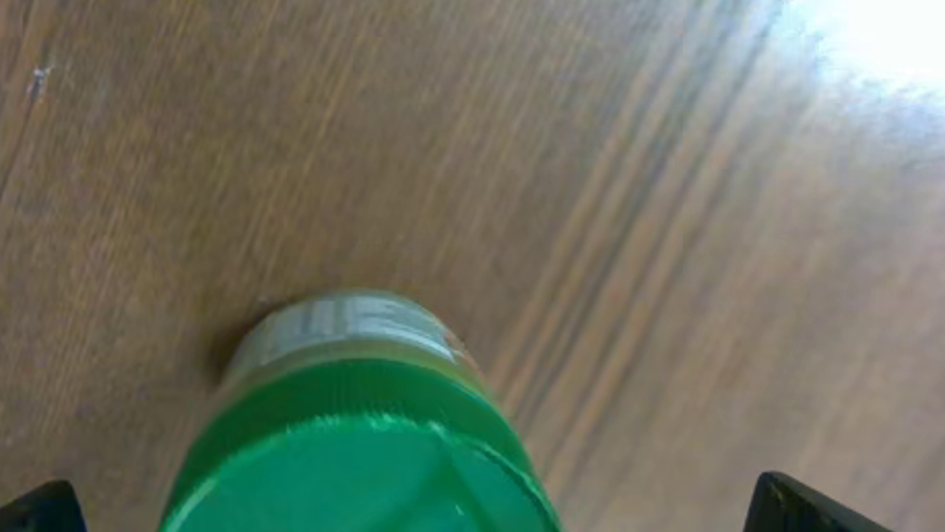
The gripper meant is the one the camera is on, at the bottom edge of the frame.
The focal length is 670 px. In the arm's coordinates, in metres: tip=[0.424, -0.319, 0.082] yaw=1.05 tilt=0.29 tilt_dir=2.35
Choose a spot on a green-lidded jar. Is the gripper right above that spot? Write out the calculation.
Green-lidded jar: pixel (362, 530)
Where the gripper would land: (413, 506)
Error right in the picture ≈ -0.007 m
Error up in the picture ≈ -0.003 m
Picture right, in the arm's axes = (cos(yaw), sin(yaw)) = (cos(1.05), sin(1.05)) = (0.498, 0.867)
Picture up, in the arm's axes = (-sin(yaw), cos(yaw)) = (-0.867, 0.498)
Move = error right · picture right + error up · picture up = -0.007 · (0.498, 0.867) + (-0.003) · (-0.867, 0.498) = (-0.001, -0.008) m
New position = tip + move = (0.424, -0.319) + (-0.001, -0.008) = (0.423, -0.327) m
Length of the move = √((-0.001)² + (-0.008)²) = 0.008 m
Lined up (within 0.02 m)? 0.008 < 0.02, so yes
